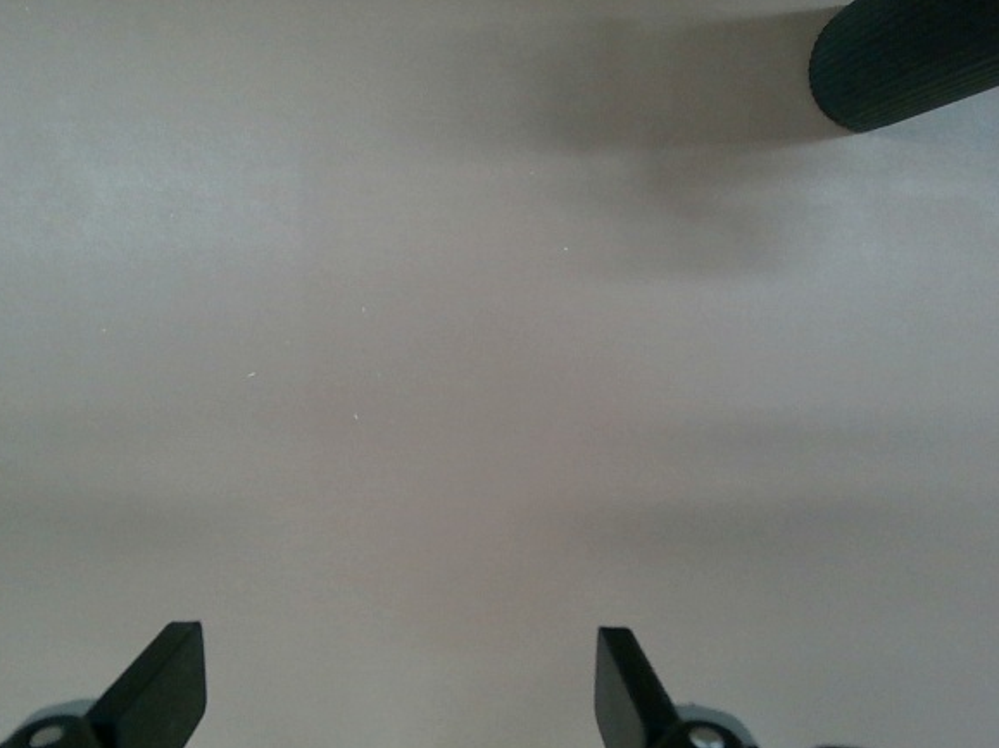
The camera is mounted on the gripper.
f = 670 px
Give the sideways, vertical and forward/back distances from the fingertips to the dark cylinder at [913, 49].
[1] left: 28.4cm, up: 23.8cm, forward: 25.0cm [2] left: 28.4cm, down: 23.8cm, forward: 25.0cm [3] right: 28.4cm, down: 23.8cm, forward: 25.0cm [4] right: 28.4cm, up: 23.8cm, forward: 25.0cm
Answer: 4
